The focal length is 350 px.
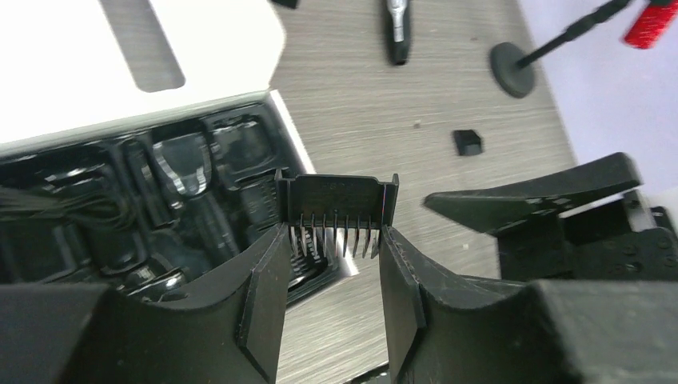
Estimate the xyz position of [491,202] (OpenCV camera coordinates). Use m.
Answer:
(0.098, 0.006, 0.221)

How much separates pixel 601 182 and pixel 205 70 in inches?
12.82

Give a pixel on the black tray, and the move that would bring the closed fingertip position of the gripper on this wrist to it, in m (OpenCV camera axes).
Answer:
(121, 236), offset (-0.173, 0.017, 0.128)

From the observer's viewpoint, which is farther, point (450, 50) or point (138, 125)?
point (450, 50)

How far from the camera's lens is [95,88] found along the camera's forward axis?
0.279 m

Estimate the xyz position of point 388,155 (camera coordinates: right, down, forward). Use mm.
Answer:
(68, -51, 472)

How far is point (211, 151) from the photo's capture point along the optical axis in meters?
0.323

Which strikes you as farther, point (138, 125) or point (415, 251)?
point (138, 125)

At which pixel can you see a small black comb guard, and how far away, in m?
(336, 201), 0.142 m

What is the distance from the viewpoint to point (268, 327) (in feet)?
0.350

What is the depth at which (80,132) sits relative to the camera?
267mm

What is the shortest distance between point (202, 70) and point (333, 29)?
231mm

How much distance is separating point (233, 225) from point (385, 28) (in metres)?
0.390

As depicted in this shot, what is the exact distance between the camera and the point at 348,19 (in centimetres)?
50.0

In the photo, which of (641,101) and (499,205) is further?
(641,101)

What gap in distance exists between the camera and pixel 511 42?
2.137 ft

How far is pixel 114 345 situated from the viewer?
0.040 meters

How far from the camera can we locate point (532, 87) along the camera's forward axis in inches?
25.55

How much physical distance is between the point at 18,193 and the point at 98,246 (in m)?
0.069
